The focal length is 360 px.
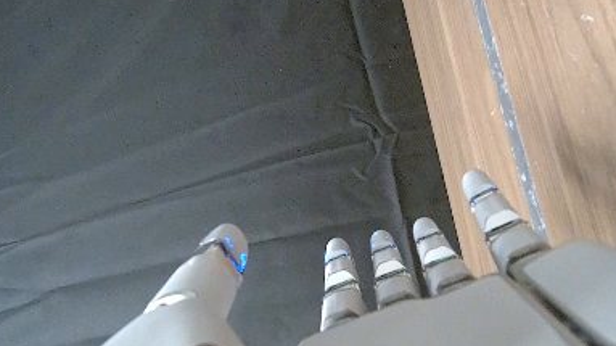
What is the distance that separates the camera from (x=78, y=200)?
618 millimetres

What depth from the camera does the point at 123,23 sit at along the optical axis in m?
0.699

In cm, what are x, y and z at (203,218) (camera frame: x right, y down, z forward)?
(-15.5, 6.5, 55.5)

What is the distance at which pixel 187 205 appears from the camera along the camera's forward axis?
0.567m

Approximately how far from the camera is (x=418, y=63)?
527 mm

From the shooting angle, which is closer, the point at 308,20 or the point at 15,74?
the point at 308,20

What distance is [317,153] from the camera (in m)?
0.538

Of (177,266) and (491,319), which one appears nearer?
(491,319)

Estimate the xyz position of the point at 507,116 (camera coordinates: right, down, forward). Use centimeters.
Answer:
(14.8, -3.8, 25.7)

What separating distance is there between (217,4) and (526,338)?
2.280 ft

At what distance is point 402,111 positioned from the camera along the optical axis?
525mm

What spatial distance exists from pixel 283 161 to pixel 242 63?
175 mm

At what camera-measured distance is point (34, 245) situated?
2.016 feet

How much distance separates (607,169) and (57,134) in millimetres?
763

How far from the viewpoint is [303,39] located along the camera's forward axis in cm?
59.8

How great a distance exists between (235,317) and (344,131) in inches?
11.57

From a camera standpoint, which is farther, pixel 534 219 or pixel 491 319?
pixel 534 219
